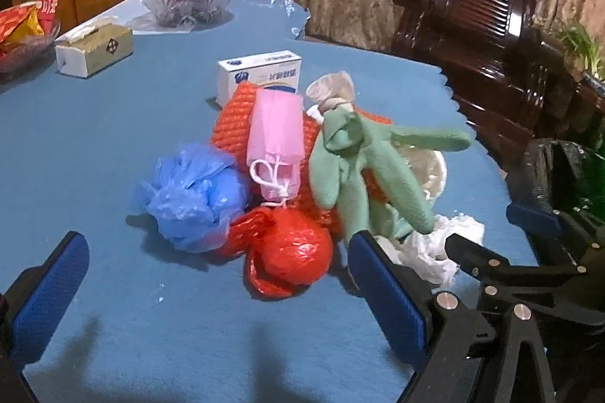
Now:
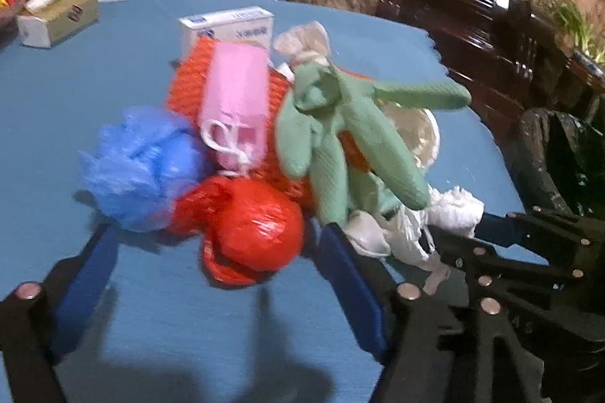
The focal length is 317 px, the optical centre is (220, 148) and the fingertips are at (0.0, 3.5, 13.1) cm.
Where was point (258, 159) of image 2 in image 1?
[294, 192]
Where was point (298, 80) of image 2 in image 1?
[327, 123]
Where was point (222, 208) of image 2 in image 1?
[265, 232]
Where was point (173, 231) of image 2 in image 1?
[223, 252]
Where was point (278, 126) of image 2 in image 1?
[310, 164]
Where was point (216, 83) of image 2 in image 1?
[260, 127]
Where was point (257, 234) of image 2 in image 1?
[296, 253]
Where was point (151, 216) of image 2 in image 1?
[206, 239]
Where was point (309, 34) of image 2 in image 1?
[337, 82]
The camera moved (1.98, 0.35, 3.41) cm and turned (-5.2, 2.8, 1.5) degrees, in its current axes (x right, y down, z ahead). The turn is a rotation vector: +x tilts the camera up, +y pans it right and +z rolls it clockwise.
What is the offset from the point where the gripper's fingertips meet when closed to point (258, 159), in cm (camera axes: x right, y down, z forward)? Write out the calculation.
Match in image 1: (294, 192)
Lens distortion: too large to triangulate
Estimated depth ≈ 18.1 cm
Right of the camera = (x − centre x) × depth ÷ focal length = (258 − 220) × 18.1 ÷ 317 = 2.2 cm
Down from the camera = (y − centre y) × depth ÷ focal length = (159 − 148) × 18.1 ÷ 317 = 0.6 cm
Offset = (right, down, depth) − fingertips = (2.2, 0.6, 18.1) − (0.0, 3.5, 13.1) = (2.2, -2.9, 5.0) cm
Between the fingers? no
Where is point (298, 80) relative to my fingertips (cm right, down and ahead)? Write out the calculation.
Match in image 1: (327, 123)
Lens distortion: too large to triangulate
Estimated depth ≈ 21.0 cm
Right of the camera ≈ 5.4 cm
Down from the camera ≈ -4.7 cm
Offset = (right, down, depth) − fingertips = (5.4, -4.7, 21.0) − (0.0, 3.5, 13.1) = (5.4, -8.2, 7.9) cm
Between the fingers? no
